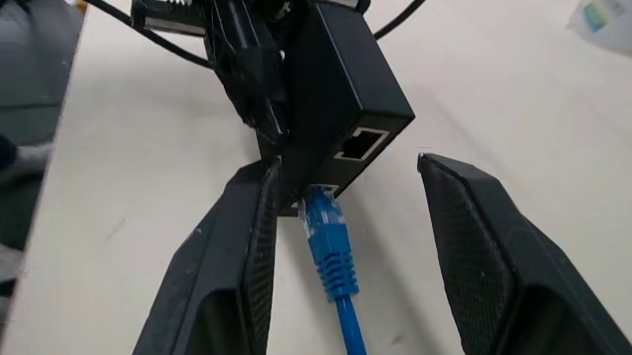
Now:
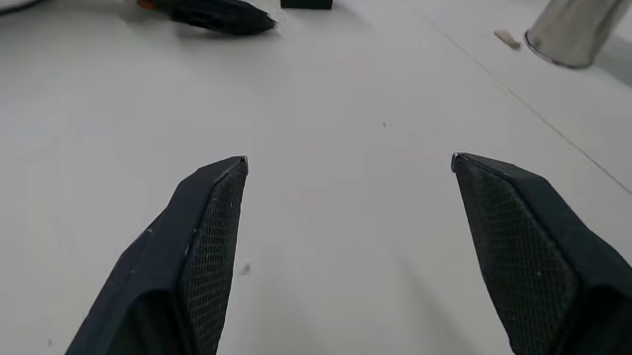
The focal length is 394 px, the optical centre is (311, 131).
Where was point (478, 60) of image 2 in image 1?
[621, 131]
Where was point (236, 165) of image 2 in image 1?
on the gripper
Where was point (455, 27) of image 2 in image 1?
[591, 94]
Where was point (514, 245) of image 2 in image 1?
on the gripper
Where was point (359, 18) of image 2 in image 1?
[488, 82]
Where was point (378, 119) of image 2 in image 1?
[520, 190]
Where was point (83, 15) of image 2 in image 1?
hidden
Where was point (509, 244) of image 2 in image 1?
on the gripper
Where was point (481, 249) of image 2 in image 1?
on the gripper
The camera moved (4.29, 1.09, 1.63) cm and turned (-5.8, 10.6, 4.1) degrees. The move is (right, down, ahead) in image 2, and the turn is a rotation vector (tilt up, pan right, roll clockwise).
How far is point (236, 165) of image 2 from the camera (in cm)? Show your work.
In image 1: it moves with the camera, so can't triangulate
Depth ~ 9.4 cm
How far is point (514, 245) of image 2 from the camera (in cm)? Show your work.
In image 1: it moves with the camera, so can't triangulate
Depth ~ 7.3 cm
